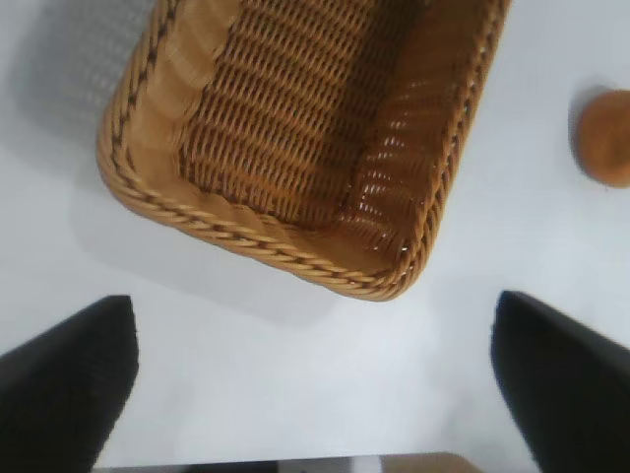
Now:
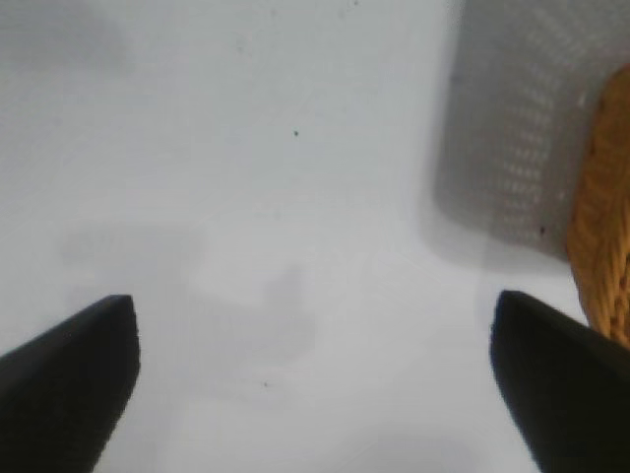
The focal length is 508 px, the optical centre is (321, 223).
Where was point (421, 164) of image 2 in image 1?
[0, 98]
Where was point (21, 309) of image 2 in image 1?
out of view
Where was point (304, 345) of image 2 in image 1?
out of view
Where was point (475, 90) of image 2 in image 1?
[57, 34]
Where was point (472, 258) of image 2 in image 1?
[64, 202]
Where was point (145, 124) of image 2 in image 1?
out of view
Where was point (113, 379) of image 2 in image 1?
on the gripper
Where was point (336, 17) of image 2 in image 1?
out of view
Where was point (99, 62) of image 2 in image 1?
out of view
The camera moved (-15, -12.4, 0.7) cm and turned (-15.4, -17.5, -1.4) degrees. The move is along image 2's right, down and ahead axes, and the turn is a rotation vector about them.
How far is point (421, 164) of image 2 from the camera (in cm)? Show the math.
In image 1: (0, 98)
Lens distortion: small
Without the rotation = (0, 98) rotated by (15.4, 17.5, 1.4) degrees = (171, -39)
Shift in x = 171 - 421 = -250 px
Pixels from centre = 171 - 321 = -150 px
Depth = (focal length * move right - pixels from centre * move ahead) / shift = (508 * (-15) - (-150) * 0.7) / (-250) = (-7620 - (-105)) / (-250) = -7515 / (-250) = 30.1 cm
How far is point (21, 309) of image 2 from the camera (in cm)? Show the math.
In image 1: out of view, so can't triangulate
Estimated depth: about 31.9 cm
